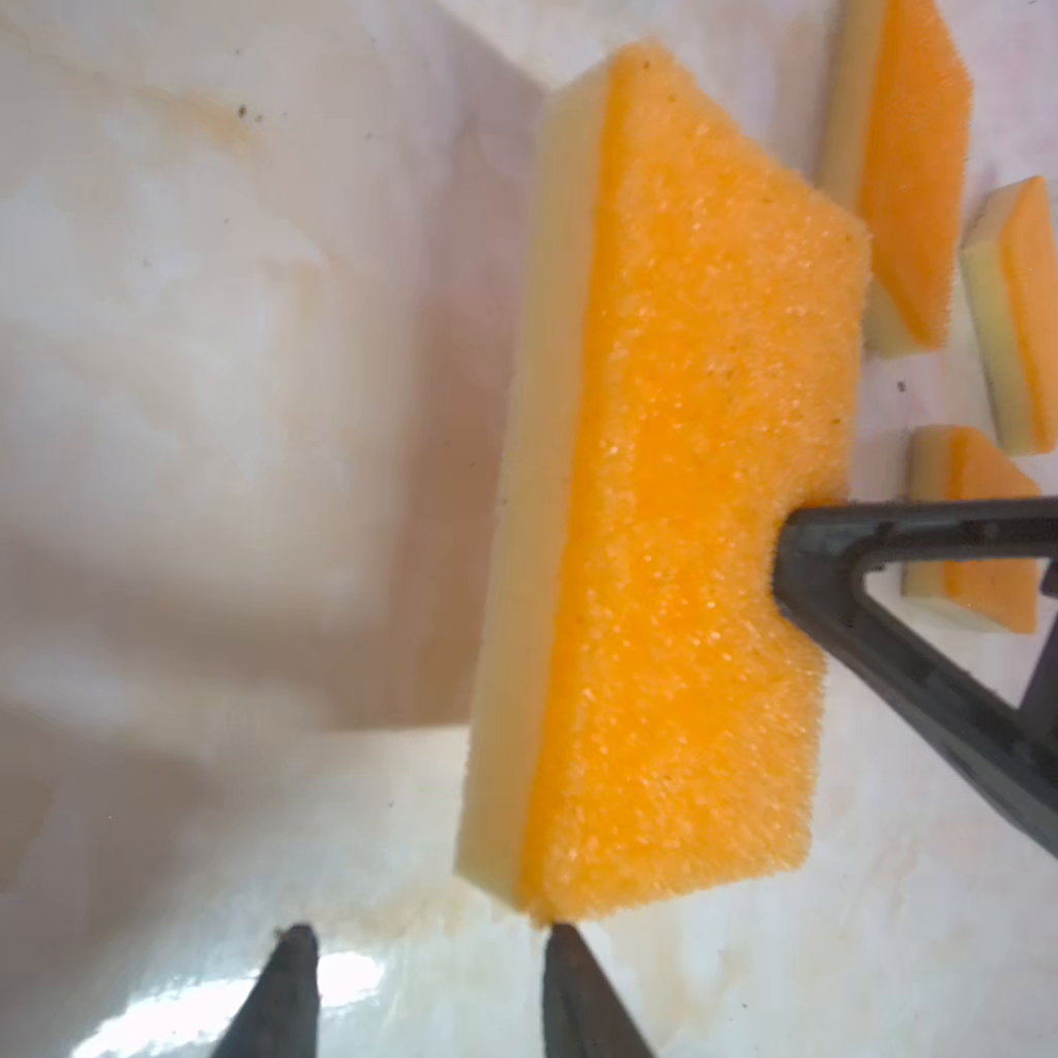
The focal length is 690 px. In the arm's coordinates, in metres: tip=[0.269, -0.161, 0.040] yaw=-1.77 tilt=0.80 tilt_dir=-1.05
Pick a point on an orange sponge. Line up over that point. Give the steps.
Orange sponge: pixel (1010, 252)
Going straight down, the gripper lands at: (301, 886)
Error right in the image: about 0.357 m
Error up in the image: about 0.197 m
Image right, in the arm's axes = (cos(yaw), sin(yaw)) = (cos(-1.77), sin(-1.77)) = (-0.198, -0.980)
Image up, in the arm's axes = (-sin(yaw), cos(yaw)) = (0.980, -0.198)
Move = error right * image right + error up * image up = 0.357 * (-0.198, -0.980) + 0.197 * (0.980, -0.198) = (0.122, -0.389) m
Goal = tip + move = (0.269, -0.161) + (0.122, -0.389) = (0.391, -0.550) m
Distance to move = sqrt(0.122^2 + (-0.389)^2) = 0.408 m
Lined up before the move (within 0.02 m)? 0.408 >= 0.02, so no
